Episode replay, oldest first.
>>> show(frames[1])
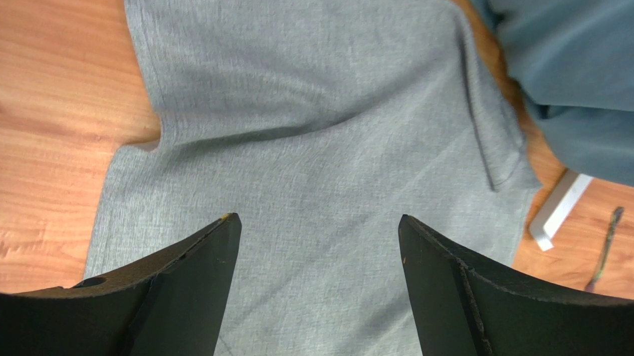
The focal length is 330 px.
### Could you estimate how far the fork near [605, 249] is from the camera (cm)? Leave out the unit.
54.7

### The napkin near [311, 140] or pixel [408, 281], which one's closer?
pixel [408, 281]

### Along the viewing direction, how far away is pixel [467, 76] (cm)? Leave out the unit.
36.1

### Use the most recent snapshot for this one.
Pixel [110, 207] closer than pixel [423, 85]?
yes

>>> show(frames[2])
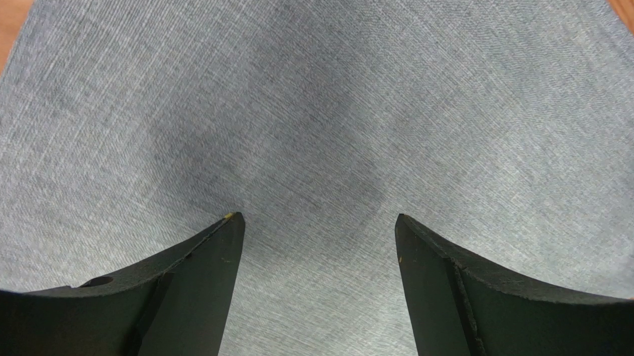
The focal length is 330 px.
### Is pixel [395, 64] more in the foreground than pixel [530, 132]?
yes

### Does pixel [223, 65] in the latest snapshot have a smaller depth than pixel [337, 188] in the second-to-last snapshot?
yes

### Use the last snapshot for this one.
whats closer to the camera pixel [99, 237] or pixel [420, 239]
pixel [420, 239]

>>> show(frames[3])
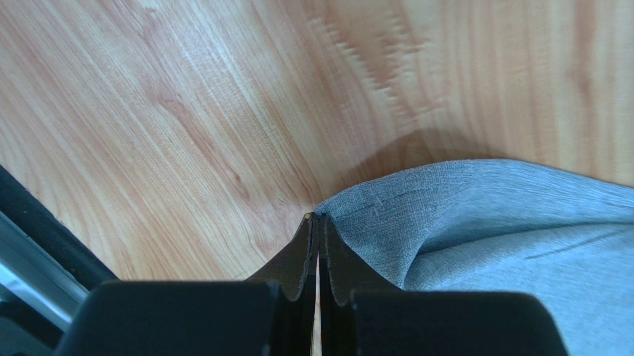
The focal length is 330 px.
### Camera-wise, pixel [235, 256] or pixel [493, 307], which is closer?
pixel [493, 307]

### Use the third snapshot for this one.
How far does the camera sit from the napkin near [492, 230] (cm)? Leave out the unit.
17.3

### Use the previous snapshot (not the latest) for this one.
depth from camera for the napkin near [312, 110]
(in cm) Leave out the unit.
14.6

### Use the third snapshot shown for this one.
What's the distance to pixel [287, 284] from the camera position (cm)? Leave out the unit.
7.3

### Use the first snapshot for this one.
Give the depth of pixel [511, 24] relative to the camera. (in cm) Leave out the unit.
30.9

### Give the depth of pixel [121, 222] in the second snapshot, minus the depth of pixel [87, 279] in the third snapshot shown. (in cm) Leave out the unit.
-3.0

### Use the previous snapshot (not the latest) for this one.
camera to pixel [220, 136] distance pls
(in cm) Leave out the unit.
14.1

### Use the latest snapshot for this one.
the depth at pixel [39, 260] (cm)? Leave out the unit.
16.6

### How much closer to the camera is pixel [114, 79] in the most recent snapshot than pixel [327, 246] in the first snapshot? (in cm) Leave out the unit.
19.3

